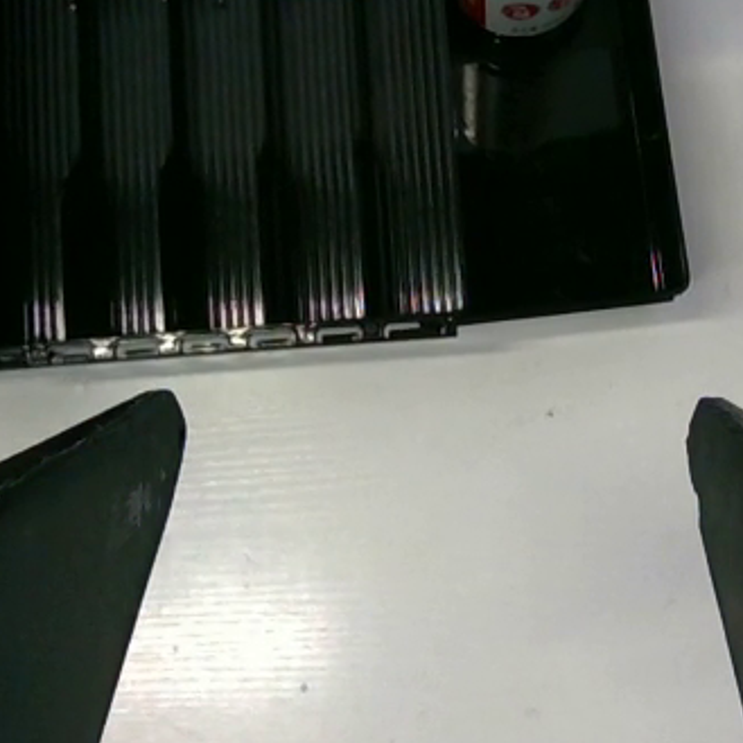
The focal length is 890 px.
How much more forward travel do the fingers need to be level with the black ribbed tray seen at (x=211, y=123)?
Around 0.243 metres
Give me the side offset to the black ribbed tray, measured from the fingertips.
Left 0.112 metres
